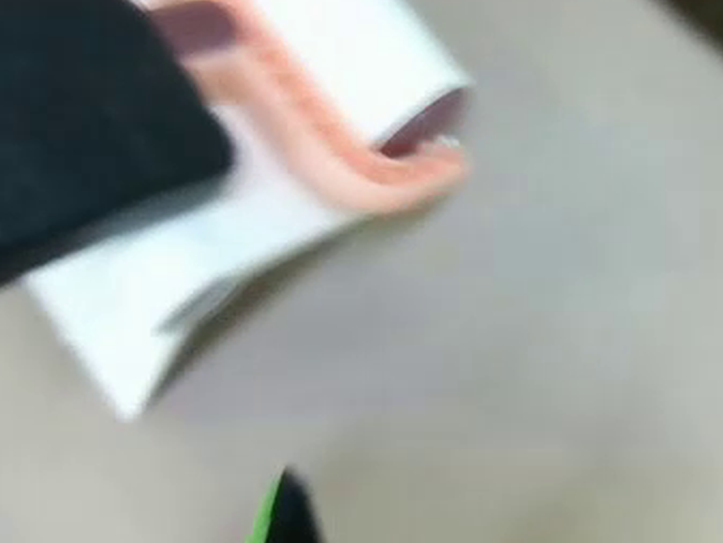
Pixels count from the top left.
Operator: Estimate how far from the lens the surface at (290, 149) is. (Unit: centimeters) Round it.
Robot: About 21 centimeters.
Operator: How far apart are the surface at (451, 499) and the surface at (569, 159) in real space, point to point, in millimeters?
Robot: About 124 millimeters.
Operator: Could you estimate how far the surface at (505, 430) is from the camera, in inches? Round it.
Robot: About 10 inches.
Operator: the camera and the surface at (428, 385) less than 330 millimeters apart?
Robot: Yes.
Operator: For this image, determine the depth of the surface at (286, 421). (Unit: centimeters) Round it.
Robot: About 26 centimeters.
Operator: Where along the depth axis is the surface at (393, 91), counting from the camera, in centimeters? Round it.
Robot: About 21 centimeters.
